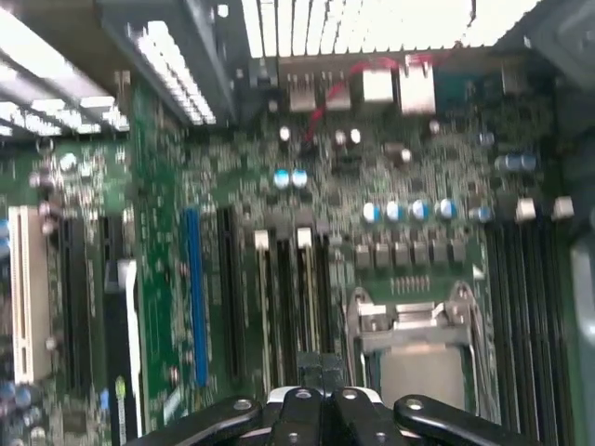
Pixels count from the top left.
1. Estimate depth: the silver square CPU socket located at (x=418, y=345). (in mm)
approx. 192 millimeters
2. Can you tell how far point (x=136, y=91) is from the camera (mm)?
approx. 132 millimeters
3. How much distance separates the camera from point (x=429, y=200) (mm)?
approx. 201 millimeters
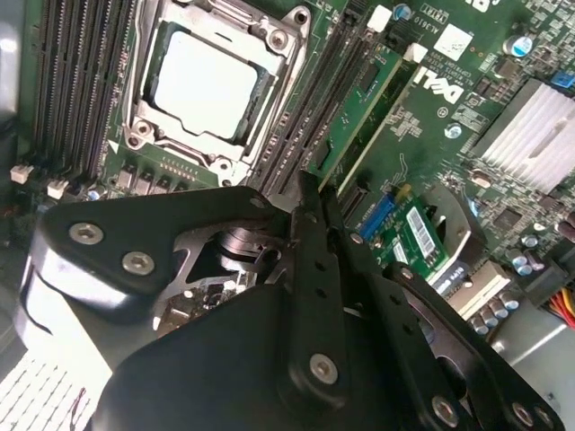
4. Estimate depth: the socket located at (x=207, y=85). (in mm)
approx. 172 millimeters
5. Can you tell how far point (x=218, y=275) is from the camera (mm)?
approx. 107 millimeters
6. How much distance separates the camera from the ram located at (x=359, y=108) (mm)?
approx. 159 millimeters
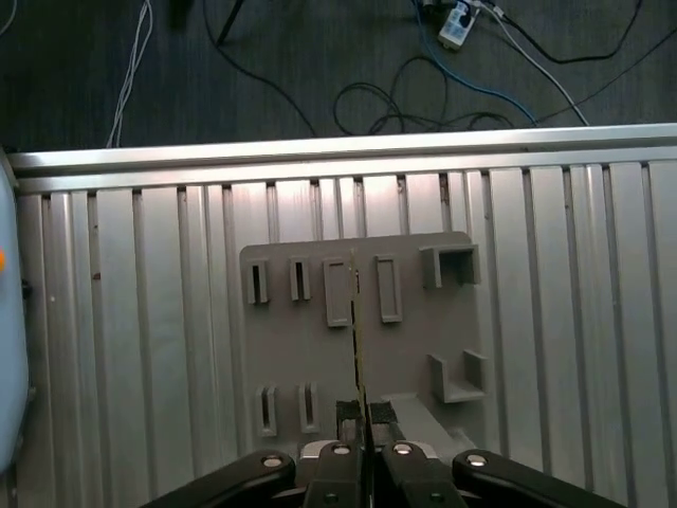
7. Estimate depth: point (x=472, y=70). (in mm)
approx. 1280 millimeters
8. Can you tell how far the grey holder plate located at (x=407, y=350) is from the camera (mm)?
approx. 372 millimeters
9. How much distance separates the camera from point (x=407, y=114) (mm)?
approx. 1261 millimeters
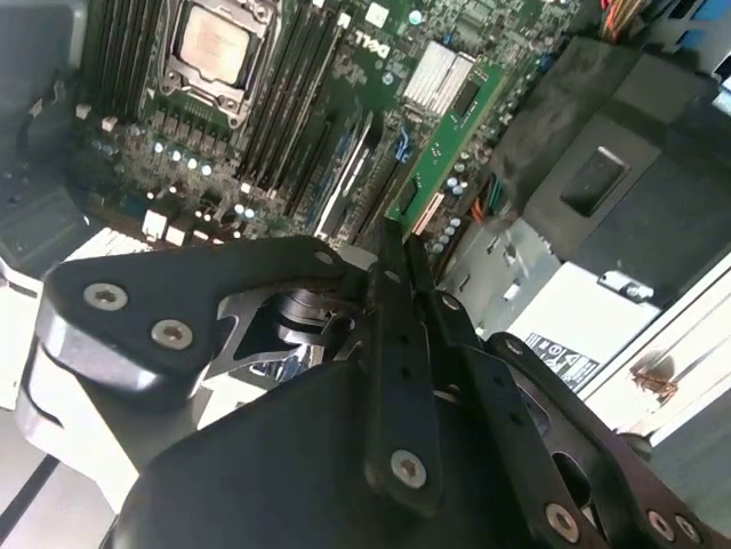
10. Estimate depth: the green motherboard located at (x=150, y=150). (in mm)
approx. 372 millimeters
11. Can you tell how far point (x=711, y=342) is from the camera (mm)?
approx. 452 millimeters
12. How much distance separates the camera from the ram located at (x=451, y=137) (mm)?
approx. 164 millimeters
